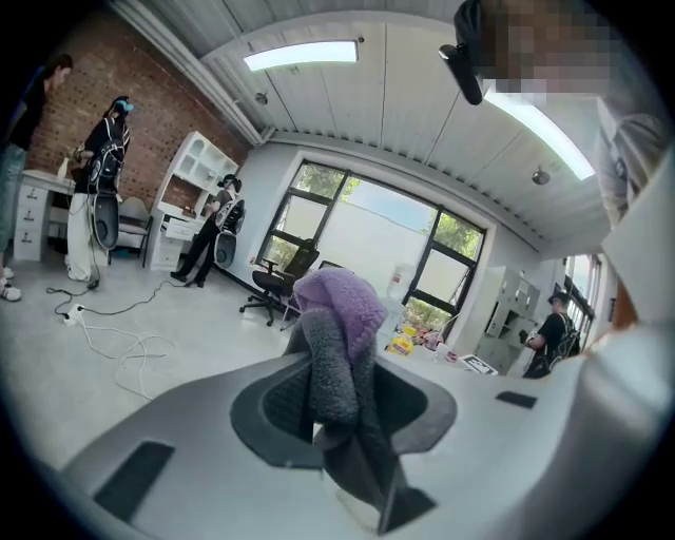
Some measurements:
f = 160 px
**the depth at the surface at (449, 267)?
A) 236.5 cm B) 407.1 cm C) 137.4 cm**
A

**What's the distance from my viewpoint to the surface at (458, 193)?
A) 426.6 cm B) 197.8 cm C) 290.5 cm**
B

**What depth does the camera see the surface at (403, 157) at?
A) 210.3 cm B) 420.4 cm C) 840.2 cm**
A

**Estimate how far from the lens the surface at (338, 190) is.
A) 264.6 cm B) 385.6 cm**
A

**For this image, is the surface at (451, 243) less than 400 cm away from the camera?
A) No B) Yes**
B

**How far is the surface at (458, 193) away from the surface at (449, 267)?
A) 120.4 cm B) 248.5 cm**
A

